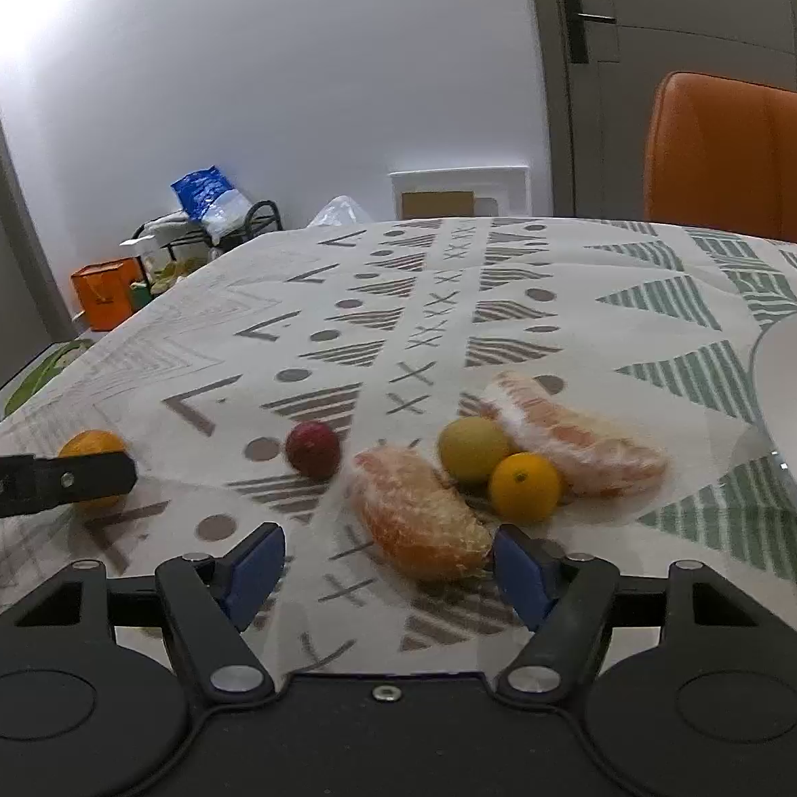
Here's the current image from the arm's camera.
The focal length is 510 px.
After swapping the yellow-green round fruit at (471, 450) with the small dark red fruit at (313, 448), is the small dark red fruit at (313, 448) on the right or left side of the yellow-green round fruit at (471, 450), as seen by the camera?
A. right
B. left
A.
Suppose wrapping paper unrolled sideways across the frame reached the small dark red fruit at (313, 448) first and the yellow-green round fruit at (471, 450) second. Which edge, right or left, did it start at?
A. left
B. right
A.
